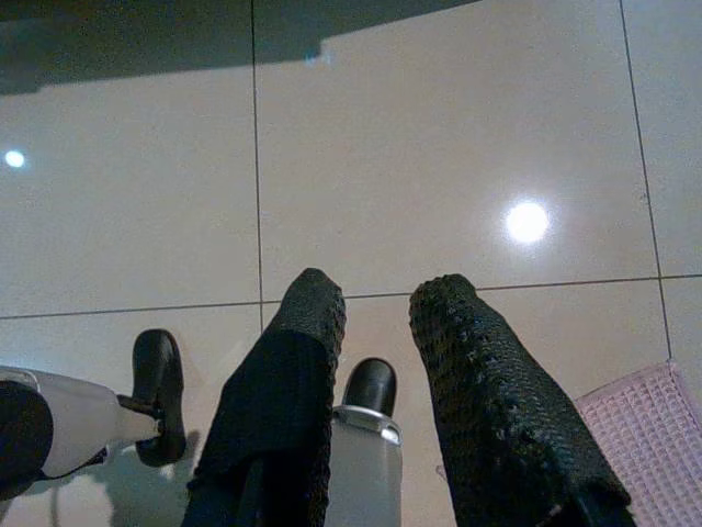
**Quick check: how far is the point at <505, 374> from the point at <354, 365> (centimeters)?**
That's roughly 59.4 centimeters.

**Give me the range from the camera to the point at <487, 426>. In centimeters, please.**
The point at <487, 426> sits about 6.2 centimeters away.

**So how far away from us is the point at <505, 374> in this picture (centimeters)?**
I'd say 6.3 centimeters.

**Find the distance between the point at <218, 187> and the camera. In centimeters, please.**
69.1 centimeters.

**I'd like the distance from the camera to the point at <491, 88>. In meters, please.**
Roughly 0.676 meters from the viewpoint.

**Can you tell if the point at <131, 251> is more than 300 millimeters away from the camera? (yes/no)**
yes

